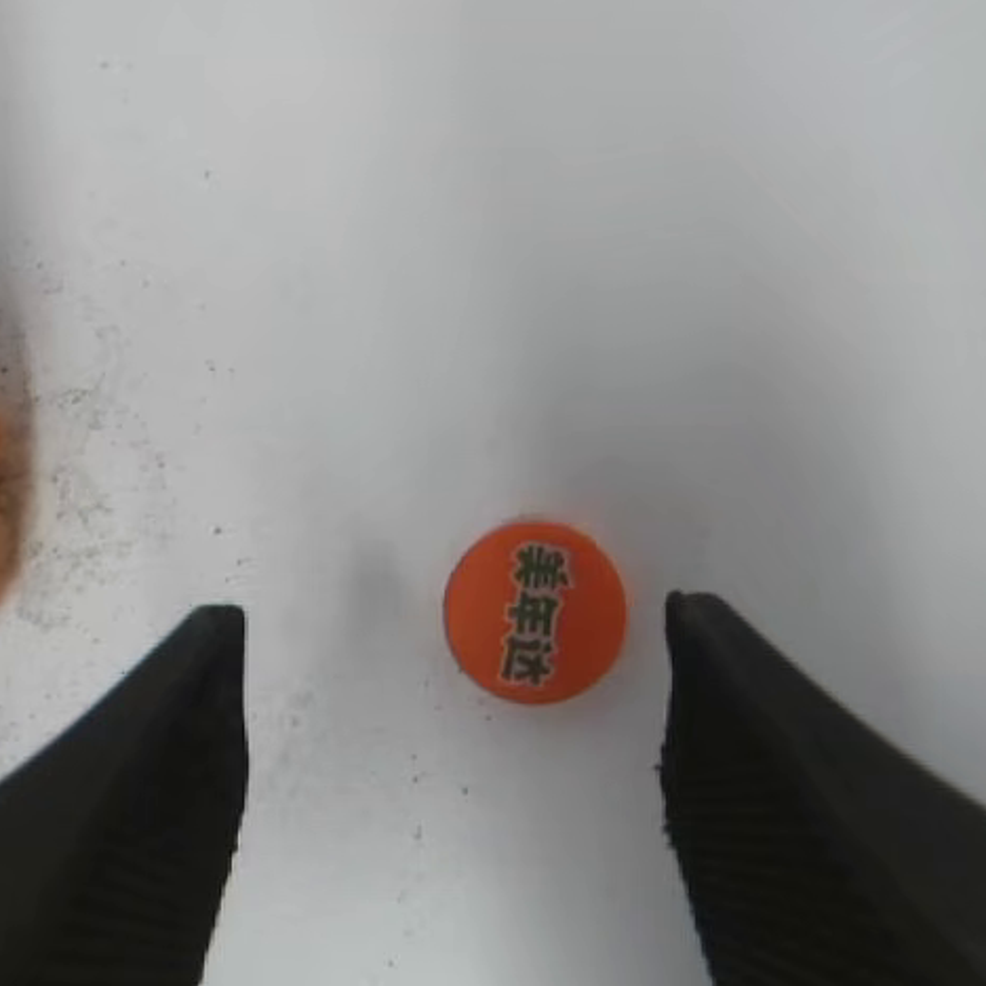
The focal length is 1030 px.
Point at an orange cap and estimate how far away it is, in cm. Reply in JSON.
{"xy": [534, 605], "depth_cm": 15.6}
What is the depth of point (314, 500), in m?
0.173
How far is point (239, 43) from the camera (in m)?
0.182
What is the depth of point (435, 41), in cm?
17.7
